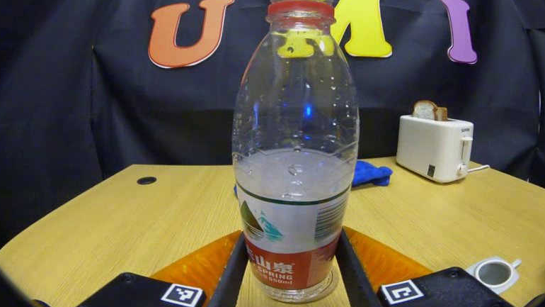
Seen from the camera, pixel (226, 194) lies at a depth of 44 cm.
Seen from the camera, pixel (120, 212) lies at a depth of 34 cm.
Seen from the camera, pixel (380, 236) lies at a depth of 28 cm.
